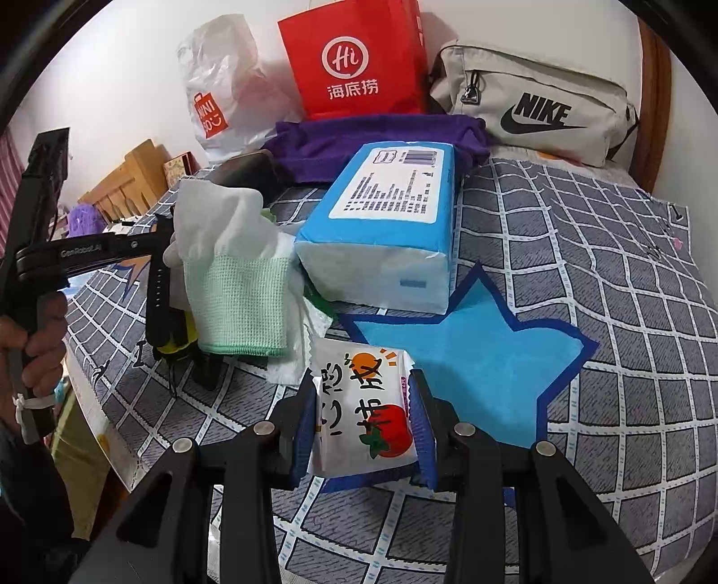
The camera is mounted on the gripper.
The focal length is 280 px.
<question>Looking at this photo, what's the depth of point [374, 506]?
A: 5.9 cm
B: 10.2 cm
C: 3.4 cm</question>
<answer>B</answer>
<question>Looking at this photo, what's the depth of point [219, 440]?
A: 22.8 cm
B: 8.4 cm
C: 13.8 cm
D: 5.1 cm</question>
<answer>C</answer>
<question>Looking at this photo, what's the depth of point [414, 262]?
A: 4.8 cm
B: 9.9 cm
C: 14.1 cm
D: 6.9 cm</question>
<answer>C</answer>
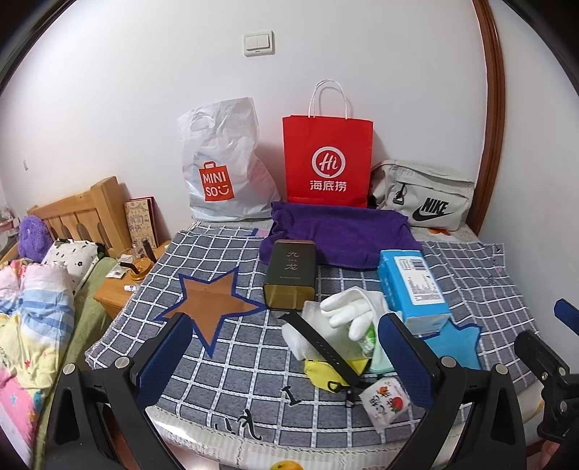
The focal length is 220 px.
<question>Looking at this photo, what's the depth of point [213, 107]?
A: 39.2 cm
B: 19.8 cm</question>
<answer>A</answer>
<question>Looking at this photo, what's the depth of point [320, 184]?
A: 38.4 cm
B: 122.1 cm
C: 56.5 cm
D: 83.0 cm</question>
<answer>C</answer>
<question>Looking at this photo, what's the depth of point [272, 335]?
A: 127.2 cm
B: 50.5 cm
C: 80.2 cm
D: 31.8 cm</question>
<answer>D</answer>
